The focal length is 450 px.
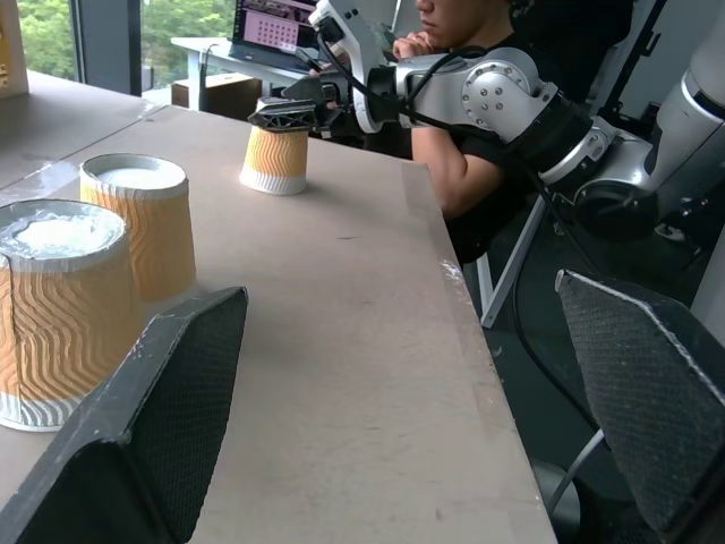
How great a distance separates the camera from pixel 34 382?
0.190m

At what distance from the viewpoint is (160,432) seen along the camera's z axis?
0.204 ft

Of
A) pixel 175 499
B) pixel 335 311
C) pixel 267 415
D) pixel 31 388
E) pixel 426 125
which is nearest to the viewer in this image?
pixel 175 499

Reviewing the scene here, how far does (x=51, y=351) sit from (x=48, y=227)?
0.053 m

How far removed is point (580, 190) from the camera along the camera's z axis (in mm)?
373

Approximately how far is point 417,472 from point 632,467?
0.536ft

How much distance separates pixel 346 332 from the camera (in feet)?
1.001

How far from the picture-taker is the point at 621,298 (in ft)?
0.246

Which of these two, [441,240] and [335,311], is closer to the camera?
[335,311]

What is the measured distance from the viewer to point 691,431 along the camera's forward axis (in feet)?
0.206

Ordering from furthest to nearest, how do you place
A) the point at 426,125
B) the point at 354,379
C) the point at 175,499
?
the point at 426,125, the point at 354,379, the point at 175,499

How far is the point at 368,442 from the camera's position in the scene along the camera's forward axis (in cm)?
23.2

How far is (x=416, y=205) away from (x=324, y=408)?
34.1cm

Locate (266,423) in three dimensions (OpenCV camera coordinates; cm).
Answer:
(-5.0, 7.7, 22.7)

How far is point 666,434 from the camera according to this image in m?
0.067

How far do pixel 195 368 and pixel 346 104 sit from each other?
1.275ft

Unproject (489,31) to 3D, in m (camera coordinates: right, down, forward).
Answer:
(0.230, -0.448, 0.809)

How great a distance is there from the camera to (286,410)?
0.236 meters

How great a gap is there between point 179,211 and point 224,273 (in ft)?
0.264

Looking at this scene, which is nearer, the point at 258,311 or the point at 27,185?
the point at 258,311

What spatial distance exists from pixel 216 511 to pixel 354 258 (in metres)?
0.243

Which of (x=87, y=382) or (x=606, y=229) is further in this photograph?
(x=606, y=229)

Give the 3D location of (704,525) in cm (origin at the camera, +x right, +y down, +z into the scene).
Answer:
(5.0, 3.7, 6.5)
